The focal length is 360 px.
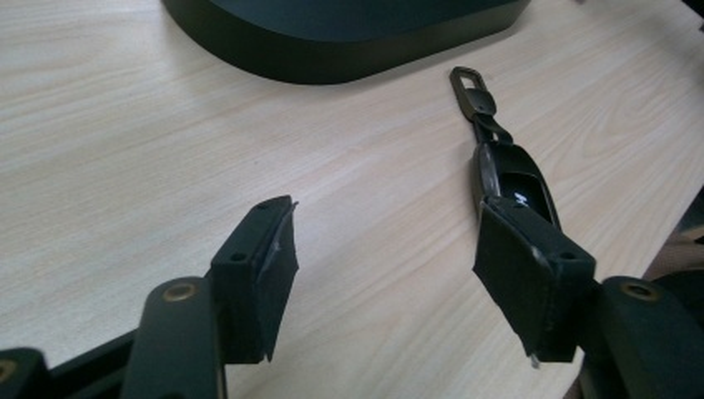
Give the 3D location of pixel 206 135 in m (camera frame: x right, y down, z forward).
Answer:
(-0.066, -0.029, 0.163)

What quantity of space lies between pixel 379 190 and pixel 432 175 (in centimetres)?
3.4

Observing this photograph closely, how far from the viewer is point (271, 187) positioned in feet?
0.53

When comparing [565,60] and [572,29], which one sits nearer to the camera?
[565,60]

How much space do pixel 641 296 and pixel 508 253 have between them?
0.085ft

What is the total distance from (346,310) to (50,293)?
0.10 metres

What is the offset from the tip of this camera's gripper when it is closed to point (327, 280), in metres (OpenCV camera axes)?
(-0.020, 0.026, 0.036)

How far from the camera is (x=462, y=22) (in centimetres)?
22.4

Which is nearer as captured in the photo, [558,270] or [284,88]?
[558,270]

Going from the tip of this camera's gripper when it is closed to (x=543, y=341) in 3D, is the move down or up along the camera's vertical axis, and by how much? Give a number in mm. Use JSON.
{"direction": "down", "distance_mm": 22}

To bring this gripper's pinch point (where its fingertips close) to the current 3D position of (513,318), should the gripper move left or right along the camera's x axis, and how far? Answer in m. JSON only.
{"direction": "right", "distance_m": 0.028}

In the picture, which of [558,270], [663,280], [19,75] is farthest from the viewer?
[663,280]

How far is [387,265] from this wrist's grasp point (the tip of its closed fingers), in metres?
0.05

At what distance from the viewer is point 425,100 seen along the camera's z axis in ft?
0.71

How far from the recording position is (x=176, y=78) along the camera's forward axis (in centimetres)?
17.2

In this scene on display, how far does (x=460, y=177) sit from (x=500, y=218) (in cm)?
11.3

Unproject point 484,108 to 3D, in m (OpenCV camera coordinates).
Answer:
(0.079, -0.054, 0.215)

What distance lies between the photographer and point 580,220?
209mm

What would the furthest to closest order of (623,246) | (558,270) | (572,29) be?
1. (572,29)
2. (623,246)
3. (558,270)

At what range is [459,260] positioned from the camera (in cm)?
17.3

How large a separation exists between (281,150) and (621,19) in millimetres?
395

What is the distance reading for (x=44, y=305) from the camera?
0.12m

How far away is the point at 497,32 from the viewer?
0.28m

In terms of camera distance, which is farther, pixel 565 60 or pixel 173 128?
pixel 565 60

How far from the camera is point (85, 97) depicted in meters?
0.15

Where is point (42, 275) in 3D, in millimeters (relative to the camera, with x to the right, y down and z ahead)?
(-105, 26, 121)

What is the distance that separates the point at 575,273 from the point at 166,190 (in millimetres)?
143
